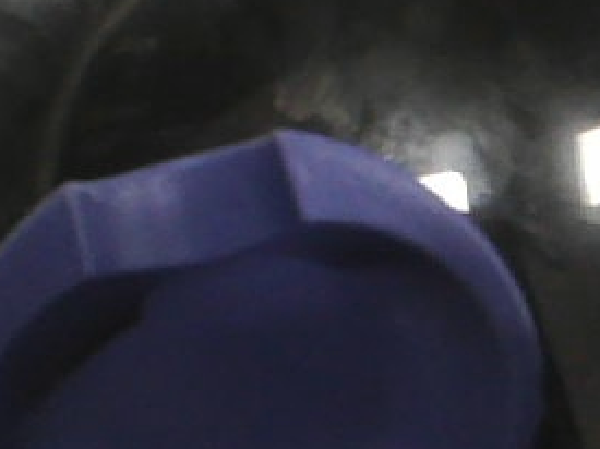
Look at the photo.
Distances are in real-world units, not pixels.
Prompt: Distance, the point at column 317, row 447 to the point at column 125, row 426?
Response: 0.018 m.

Prompt: Let me know the depth of the point at column 151, row 423.
[A] 0.057 m
[B] 0.100 m
Response: [B]

Prompt: How far does the camera sit from the point at column 103, row 347?
[A] 0.056 m
[B] 0.032 m
[C] 0.097 m
[D] 0.169 m
Response: [C]

